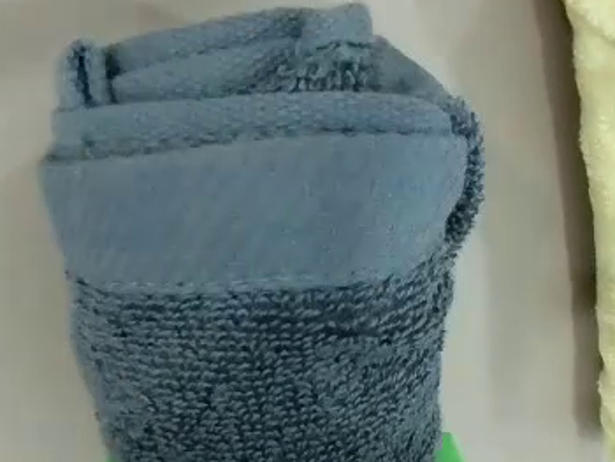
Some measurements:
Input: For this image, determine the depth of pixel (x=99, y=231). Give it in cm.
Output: 8.9
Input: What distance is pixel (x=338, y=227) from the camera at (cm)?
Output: 8.9
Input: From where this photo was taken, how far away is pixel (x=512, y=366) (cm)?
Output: 21.3
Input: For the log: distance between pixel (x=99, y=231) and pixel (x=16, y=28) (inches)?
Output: 2.8
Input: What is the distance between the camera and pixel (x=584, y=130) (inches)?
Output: 7.5
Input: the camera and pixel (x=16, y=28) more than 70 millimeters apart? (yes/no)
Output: yes
